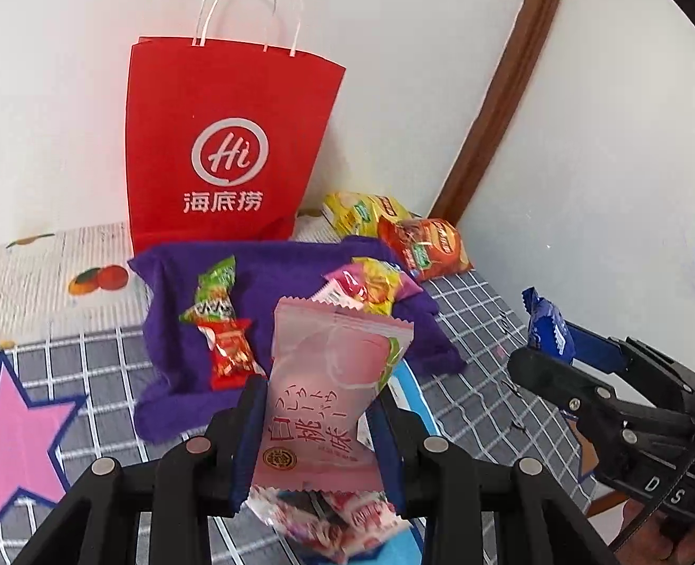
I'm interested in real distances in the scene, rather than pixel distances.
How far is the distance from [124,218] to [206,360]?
0.914 ft

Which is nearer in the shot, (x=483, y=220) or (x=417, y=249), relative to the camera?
(x=417, y=249)

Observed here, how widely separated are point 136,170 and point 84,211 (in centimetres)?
17.9

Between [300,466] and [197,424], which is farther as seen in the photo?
[197,424]

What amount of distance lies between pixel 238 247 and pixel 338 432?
1.071 ft

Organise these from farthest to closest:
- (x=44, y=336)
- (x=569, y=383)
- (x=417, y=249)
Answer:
(x=417, y=249) > (x=44, y=336) > (x=569, y=383)

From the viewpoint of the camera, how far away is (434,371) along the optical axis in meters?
0.384

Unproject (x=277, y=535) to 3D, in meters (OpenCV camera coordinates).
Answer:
(-0.052, 0.206, 0.201)

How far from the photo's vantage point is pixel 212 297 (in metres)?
0.302

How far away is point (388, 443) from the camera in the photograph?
0.275 ft

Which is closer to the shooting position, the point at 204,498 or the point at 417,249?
the point at 204,498

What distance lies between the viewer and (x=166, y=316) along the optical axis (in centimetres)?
28.4

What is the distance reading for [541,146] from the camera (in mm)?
576

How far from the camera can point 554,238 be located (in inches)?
23.60

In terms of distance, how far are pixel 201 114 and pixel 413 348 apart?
35.6 cm

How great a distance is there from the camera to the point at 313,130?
34.5 centimetres

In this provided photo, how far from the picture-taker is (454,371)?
40.6cm

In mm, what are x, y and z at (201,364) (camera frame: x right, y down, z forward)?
(-143, 80, 289)

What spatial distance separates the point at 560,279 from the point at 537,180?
8.68 inches

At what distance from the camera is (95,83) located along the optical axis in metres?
0.244

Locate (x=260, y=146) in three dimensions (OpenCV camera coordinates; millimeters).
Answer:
(-92, -149, 324)

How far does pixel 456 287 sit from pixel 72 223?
0.638 metres

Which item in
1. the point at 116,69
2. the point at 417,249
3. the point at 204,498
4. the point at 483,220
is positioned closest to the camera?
the point at 204,498
